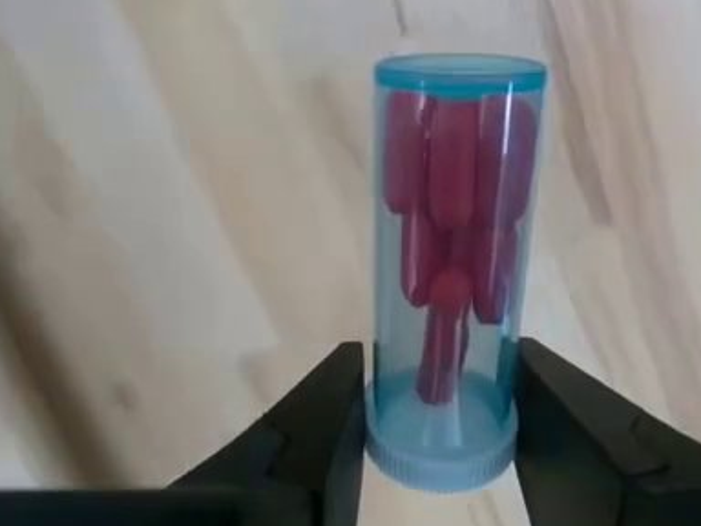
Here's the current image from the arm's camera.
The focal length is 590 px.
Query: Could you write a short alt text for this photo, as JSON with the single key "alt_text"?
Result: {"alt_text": "A black gripper holding a clear bluish container with red capsule-shaped pieces inside, above a pale wooden surface."}
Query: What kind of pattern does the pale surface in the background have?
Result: It has a wood-grain pattern with light and brownish streaks.
Query: what is distance of the surface at 22,371 to the camera
Result: Maybe 0.234 m.
Query: How far is it from the surface at 132,280 over to the red-pill bottle at 453,263?
Result: That's roughly 0.178 m.
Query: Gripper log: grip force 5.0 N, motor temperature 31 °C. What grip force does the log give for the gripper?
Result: 5.0 N
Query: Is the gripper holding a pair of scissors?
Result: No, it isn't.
